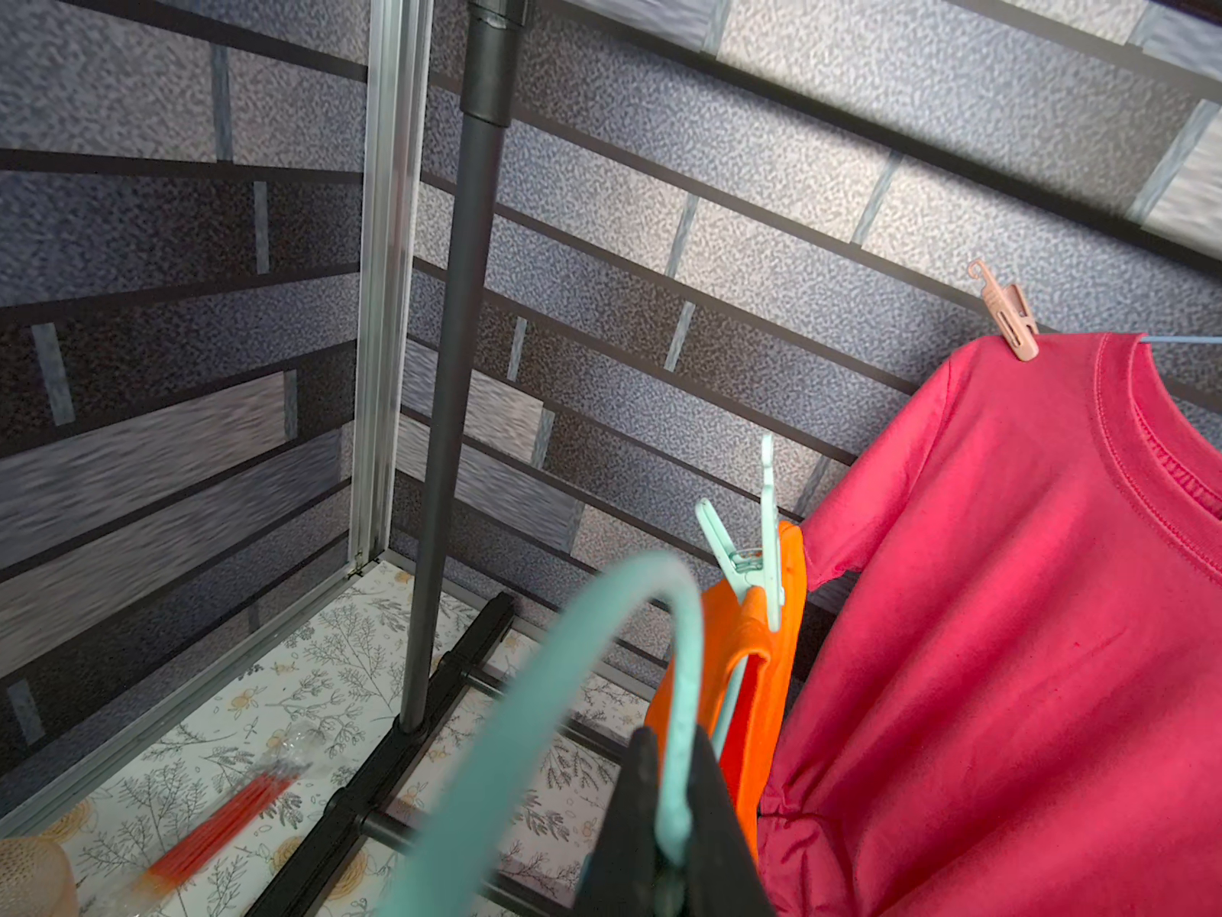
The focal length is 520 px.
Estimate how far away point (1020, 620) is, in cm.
36.6
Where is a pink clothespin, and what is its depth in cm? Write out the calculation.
Position in the image: (1007, 303)
Edge pixels: (985, 264), (1035, 357)
Apparent span = sqrt((1035 - 985)**2 + (357 - 264)**2) = 106 px
Real span ~ 7.2 cm
Distance = focal length * real span / apparent span = 520 * 7.2 / 106 = 35.3 cm
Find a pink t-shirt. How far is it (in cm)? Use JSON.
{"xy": [1089, 717], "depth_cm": 32.9}
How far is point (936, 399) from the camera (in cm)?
41.6
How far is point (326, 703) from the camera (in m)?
0.539
